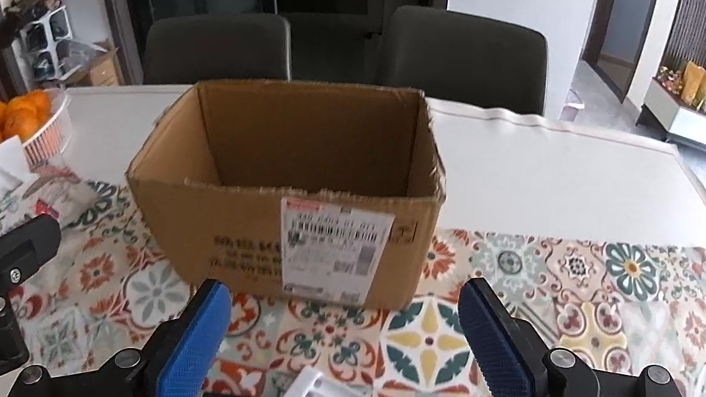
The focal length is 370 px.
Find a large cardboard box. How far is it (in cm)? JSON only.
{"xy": [330, 178], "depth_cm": 41.4}
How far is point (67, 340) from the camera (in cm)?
28.4
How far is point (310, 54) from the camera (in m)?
2.508
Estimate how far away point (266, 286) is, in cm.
32.1
